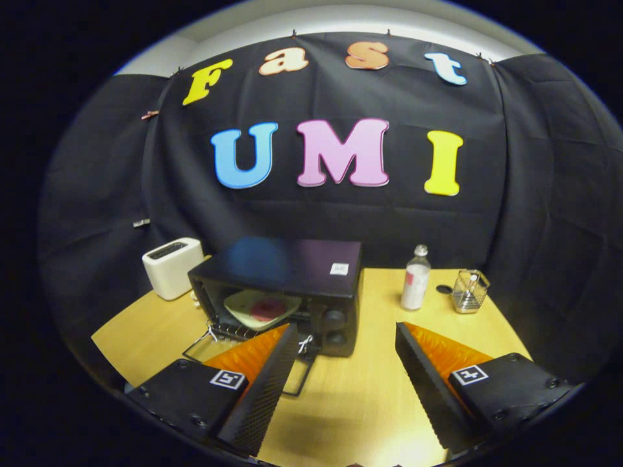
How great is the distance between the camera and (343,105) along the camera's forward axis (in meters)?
0.688

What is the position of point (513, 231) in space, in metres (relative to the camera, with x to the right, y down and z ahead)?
(0.909, -0.027, 0.639)

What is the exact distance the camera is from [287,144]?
31.08 inches

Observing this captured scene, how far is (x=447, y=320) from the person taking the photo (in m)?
0.404

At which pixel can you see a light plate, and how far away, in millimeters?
[260, 306], 427 millimeters

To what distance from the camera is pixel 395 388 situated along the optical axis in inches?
9.83

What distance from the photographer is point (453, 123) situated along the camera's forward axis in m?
0.622

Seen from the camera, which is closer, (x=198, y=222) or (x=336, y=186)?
(x=336, y=186)

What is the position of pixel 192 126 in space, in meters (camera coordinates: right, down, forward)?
(-0.638, -0.623, 0.826)

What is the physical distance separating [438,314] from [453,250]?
1.641 feet

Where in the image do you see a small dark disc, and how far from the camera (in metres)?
(444,288), 0.555 metres

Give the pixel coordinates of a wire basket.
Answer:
(470,292)

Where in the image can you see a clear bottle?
(416, 280)

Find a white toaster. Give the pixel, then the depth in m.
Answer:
(172, 266), 0.551 m

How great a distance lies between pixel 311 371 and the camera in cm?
33.1

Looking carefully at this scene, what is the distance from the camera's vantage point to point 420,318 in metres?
0.441

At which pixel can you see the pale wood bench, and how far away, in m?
(363,389), 0.266 m

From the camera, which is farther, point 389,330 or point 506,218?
point 506,218

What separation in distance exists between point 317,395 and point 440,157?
3.113 feet

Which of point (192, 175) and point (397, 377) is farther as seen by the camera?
point (192, 175)

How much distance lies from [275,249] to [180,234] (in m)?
0.851

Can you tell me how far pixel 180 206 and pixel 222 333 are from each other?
34.07 inches

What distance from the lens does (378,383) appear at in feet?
0.900
